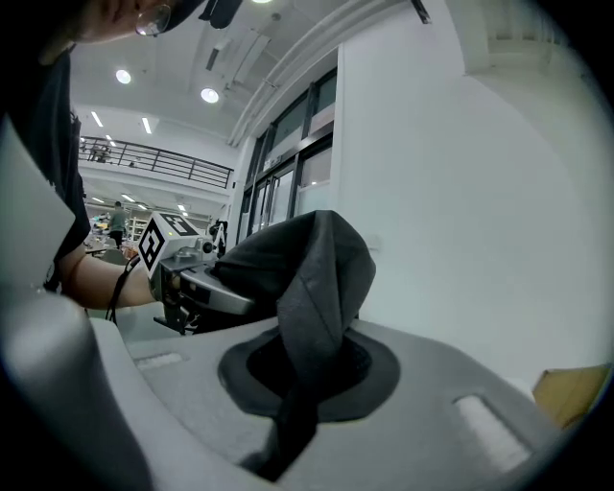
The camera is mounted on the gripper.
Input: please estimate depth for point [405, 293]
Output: 632 millimeters
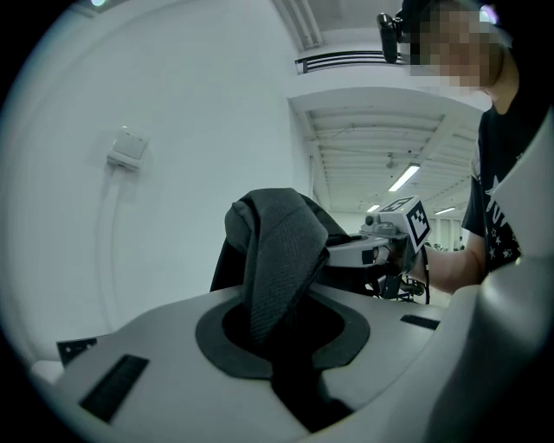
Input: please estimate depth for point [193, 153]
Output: 355 millimeters
